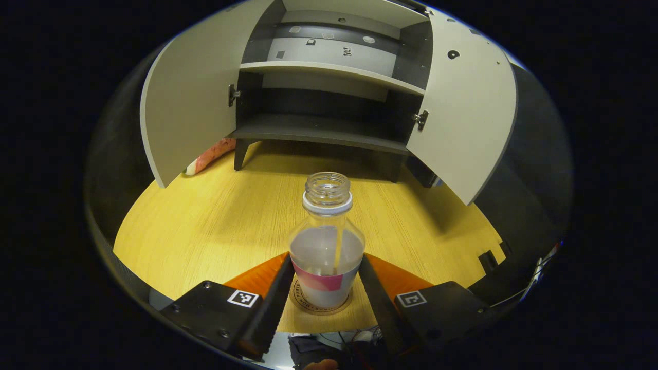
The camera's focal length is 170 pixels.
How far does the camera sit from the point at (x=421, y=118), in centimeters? About 29.4 centimeters
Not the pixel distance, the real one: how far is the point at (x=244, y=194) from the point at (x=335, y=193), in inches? About 11.3 inches
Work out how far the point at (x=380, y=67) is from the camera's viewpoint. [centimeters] About 44.1 centimeters
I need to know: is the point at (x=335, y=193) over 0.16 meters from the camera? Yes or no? No
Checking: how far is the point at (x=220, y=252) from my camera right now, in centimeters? About 19.8 centimeters
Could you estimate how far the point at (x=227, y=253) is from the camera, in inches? About 7.9 inches
